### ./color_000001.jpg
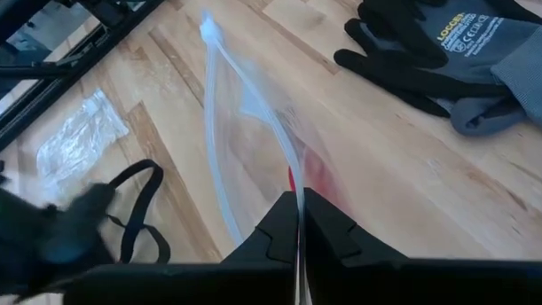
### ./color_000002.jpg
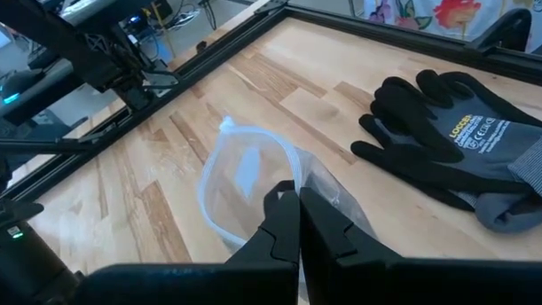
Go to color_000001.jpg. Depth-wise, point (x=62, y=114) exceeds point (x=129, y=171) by 0.142 m.
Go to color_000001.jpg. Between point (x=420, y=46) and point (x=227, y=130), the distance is 0.219 m.
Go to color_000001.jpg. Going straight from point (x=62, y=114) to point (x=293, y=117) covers 0.457 m.
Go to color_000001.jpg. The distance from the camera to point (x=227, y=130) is 0.346 m.
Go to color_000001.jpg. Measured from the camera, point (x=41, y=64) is 0.520 m away.
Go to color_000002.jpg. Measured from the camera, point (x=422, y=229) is 0.256 m away.
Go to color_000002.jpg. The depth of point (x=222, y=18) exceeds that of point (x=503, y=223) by 3.004 m.
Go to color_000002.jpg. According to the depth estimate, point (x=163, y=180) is 0.440 m from the camera.
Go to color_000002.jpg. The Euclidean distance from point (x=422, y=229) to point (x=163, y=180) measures 0.352 m.
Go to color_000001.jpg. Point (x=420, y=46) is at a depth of 0.271 m.
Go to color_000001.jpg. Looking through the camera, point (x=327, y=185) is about 0.268 m away.
